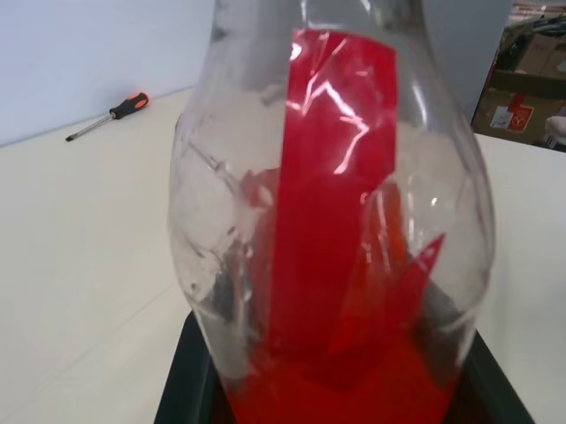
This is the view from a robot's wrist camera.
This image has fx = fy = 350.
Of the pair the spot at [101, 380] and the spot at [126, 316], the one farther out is the spot at [126, 316].
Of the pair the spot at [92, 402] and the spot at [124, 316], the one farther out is the spot at [124, 316].
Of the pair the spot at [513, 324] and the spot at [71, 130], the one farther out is the spot at [71, 130].
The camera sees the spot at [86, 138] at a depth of 544 mm.
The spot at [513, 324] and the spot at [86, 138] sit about 597 mm from each other.
